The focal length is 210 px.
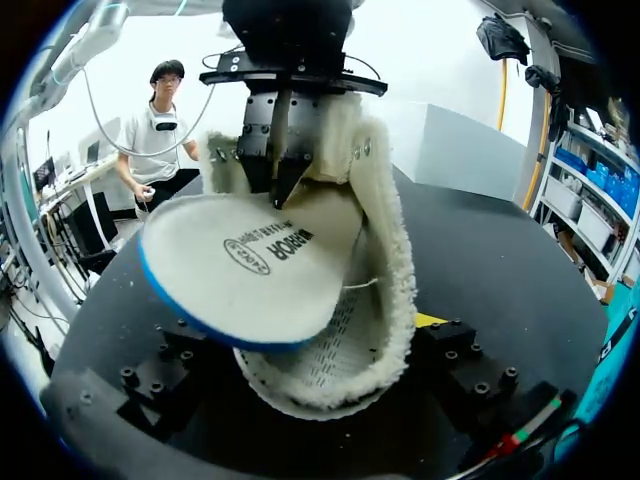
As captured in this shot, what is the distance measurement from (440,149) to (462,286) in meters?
0.26

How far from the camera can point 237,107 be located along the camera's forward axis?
1094 millimetres

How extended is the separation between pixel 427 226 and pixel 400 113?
0.28 m

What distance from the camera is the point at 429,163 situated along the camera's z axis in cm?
30.6

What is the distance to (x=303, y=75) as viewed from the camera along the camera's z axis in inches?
4.32

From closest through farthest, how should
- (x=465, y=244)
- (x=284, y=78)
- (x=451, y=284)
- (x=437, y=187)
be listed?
(x=284, y=78) < (x=451, y=284) < (x=465, y=244) < (x=437, y=187)

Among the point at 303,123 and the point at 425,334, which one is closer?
the point at 425,334

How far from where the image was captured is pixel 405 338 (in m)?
0.07

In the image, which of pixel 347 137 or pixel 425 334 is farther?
pixel 347 137

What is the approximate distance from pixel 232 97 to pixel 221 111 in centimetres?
11.9

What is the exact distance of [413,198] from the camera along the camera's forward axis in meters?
0.27

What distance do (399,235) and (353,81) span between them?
112 millimetres

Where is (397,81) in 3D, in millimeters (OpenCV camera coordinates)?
(492, -1011, 1013)

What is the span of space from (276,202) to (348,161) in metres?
0.06

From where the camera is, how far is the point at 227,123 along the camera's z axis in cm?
114.0

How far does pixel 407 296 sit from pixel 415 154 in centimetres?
31.0

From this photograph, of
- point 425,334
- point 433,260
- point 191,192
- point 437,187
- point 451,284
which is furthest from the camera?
point 437,187

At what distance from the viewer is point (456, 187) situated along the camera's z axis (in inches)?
12.90

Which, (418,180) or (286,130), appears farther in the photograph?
(418,180)

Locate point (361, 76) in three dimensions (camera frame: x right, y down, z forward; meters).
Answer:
(0.028, -0.114, 0.114)

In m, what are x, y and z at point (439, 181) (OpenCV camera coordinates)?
(0.211, -0.101, 0.324)

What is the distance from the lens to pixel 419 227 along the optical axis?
207mm

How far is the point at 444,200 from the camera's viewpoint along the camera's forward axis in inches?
10.86
